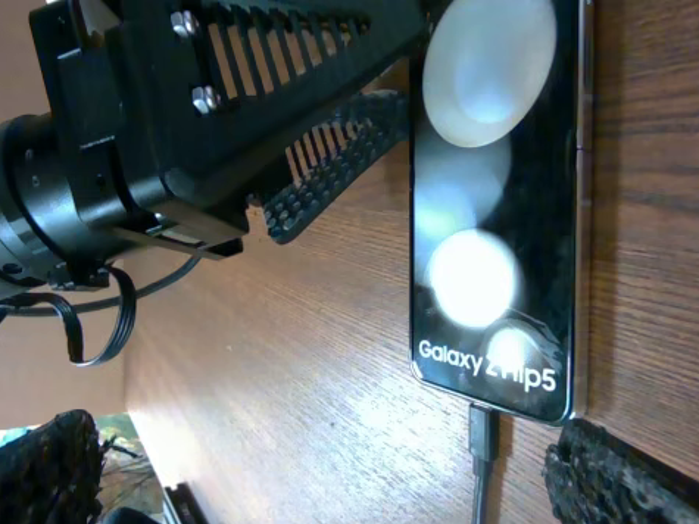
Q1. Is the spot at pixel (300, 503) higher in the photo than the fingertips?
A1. No

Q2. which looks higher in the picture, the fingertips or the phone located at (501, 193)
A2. The phone located at (501, 193)

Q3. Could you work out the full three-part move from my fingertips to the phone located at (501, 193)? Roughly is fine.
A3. Right: 56 millimeters / up: 26 millimeters / forward: 83 millimeters

